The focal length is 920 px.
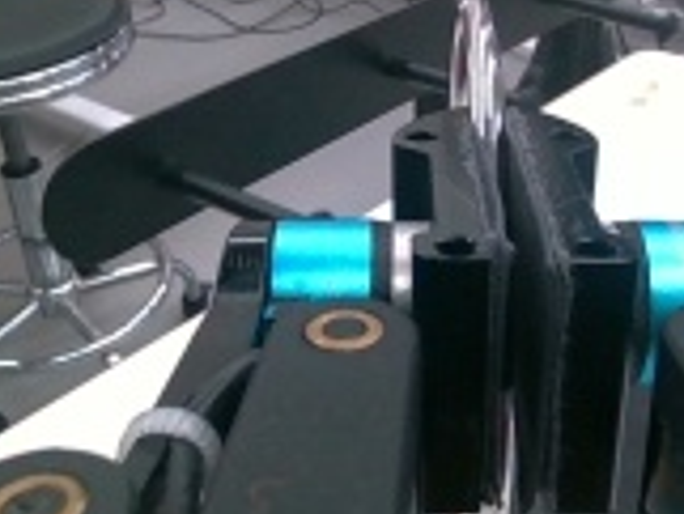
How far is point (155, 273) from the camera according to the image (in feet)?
4.711

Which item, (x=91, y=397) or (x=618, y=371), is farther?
(x=91, y=397)

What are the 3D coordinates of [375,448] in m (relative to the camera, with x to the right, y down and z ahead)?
(0.002, 0.012, 0.062)

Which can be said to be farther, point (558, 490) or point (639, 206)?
point (639, 206)

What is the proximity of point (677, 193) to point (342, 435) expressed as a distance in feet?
1.569

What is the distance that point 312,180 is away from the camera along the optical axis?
1.676 metres

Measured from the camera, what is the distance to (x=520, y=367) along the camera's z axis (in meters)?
0.089

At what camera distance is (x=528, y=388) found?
0.088 metres

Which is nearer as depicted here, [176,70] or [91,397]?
[91,397]

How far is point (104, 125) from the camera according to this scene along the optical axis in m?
1.762

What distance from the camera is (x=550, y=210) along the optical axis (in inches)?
3.46

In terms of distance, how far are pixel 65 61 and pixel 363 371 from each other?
0.976 meters

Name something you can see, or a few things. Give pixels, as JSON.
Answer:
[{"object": "ring", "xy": [477, 65]}]

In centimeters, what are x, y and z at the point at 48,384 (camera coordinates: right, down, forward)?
(-38.7, 16.7, 126.9)

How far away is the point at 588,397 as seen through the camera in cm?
8.3

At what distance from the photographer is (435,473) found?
8.9 centimetres

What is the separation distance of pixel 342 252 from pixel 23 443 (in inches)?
13.35
